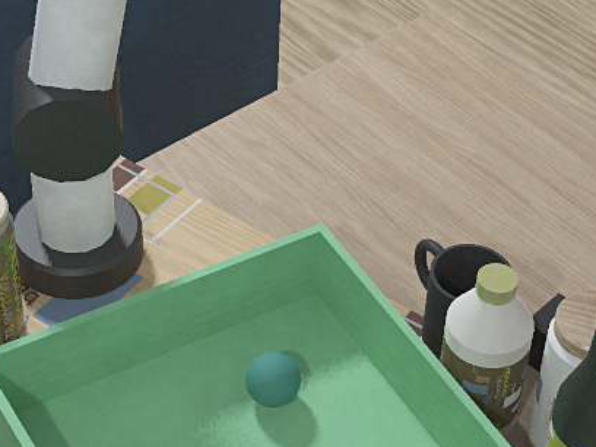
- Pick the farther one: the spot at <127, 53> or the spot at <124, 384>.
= spot at <127, 53>
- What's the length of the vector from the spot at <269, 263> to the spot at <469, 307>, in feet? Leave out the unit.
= 0.6
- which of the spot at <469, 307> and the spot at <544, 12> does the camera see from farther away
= spot at <544, 12>
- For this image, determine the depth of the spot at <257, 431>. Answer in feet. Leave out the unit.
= 4.2
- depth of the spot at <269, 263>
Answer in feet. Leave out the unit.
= 4.3
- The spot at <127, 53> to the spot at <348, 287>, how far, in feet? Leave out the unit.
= 1.8
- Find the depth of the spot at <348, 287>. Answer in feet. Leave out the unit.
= 4.3
